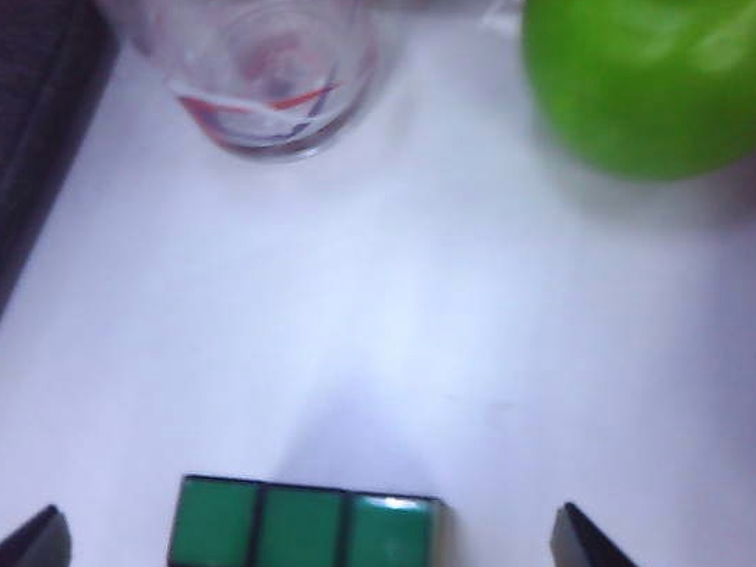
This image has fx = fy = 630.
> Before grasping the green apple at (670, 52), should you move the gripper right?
yes
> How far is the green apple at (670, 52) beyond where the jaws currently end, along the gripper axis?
10.2 cm forward.
